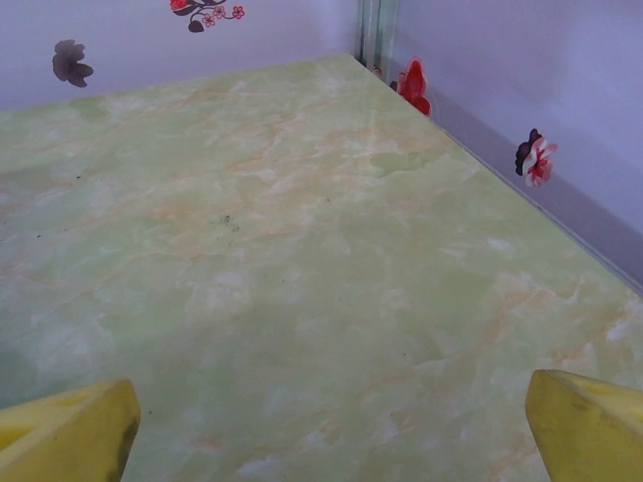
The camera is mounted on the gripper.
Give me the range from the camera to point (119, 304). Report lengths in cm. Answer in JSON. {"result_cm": 20.1}
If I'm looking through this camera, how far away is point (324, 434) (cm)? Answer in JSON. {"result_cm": 15.7}
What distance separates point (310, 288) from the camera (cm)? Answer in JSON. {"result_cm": 20.8}
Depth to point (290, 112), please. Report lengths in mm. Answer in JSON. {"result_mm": 341}
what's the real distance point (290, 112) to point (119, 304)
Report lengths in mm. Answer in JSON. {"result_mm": 215}
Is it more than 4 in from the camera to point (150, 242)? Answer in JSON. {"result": true}
